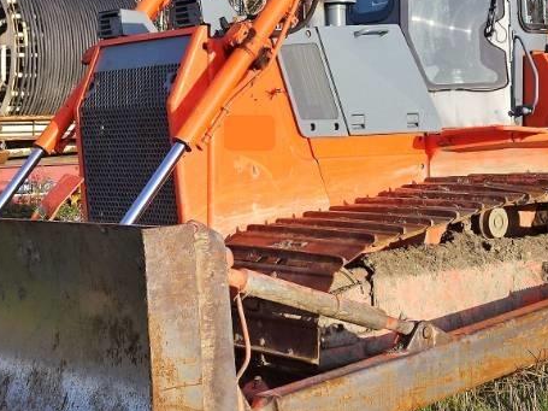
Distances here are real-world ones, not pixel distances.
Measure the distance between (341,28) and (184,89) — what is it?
939 millimetres

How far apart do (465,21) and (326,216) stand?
157 centimetres

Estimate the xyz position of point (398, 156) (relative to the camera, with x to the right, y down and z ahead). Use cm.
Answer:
(68, -27, 579)

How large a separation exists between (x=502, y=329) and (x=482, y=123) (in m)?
1.31

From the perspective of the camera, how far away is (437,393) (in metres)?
4.82

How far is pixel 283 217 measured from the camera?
532 centimetres

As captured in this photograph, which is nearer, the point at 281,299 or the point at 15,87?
the point at 281,299

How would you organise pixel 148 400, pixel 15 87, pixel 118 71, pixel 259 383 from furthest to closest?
pixel 15 87, pixel 118 71, pixel 259 383, pixel 148 400

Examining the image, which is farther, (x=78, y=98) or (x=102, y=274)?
(x=78, y=98)

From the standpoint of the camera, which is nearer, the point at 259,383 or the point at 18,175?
the point at 259,383

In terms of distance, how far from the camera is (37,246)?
171 inches

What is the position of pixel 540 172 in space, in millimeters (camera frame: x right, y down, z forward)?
(1625, -200, 6496)

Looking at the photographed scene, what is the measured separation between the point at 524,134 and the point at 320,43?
57.1 inches

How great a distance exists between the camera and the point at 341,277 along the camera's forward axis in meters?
5.08

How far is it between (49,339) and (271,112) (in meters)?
1.58

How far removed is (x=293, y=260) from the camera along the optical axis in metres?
4.65

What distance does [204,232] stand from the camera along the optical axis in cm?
374

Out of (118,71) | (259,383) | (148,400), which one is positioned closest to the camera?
(148,400)

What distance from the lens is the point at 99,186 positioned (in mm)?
5658

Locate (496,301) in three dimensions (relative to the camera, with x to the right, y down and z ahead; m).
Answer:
(1.21, 0.52, 5.83)

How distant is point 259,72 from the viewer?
5088mm

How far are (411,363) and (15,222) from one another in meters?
1.78

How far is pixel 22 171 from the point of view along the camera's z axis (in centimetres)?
573
